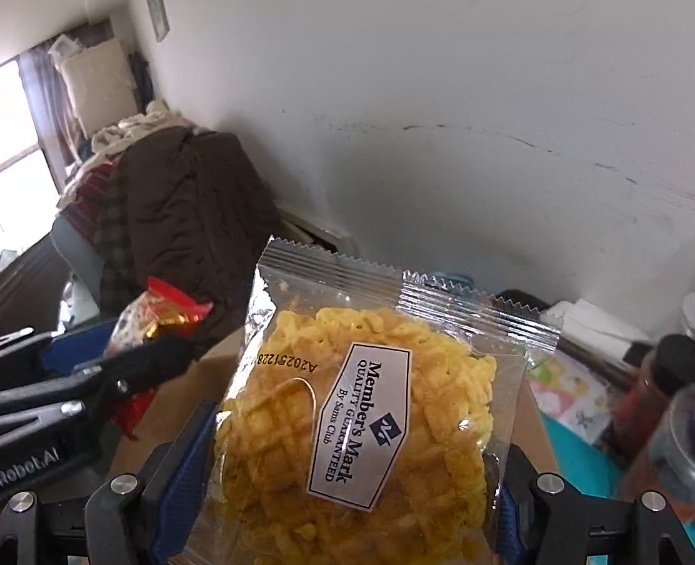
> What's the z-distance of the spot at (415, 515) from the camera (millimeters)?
Approx. 76 millimetres
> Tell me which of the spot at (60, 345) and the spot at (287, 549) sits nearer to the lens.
The spot at (287, 549)
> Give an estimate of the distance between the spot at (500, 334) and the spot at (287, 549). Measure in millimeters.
Approx. 88 millimetres
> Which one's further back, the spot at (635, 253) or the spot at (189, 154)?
The spot at (189, 154)
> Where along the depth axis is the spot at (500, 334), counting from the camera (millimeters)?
Approx. 113 millimetres
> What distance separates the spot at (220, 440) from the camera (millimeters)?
Approx. 95 millimetres
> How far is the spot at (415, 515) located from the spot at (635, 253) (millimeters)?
Approx. 393 millimetres
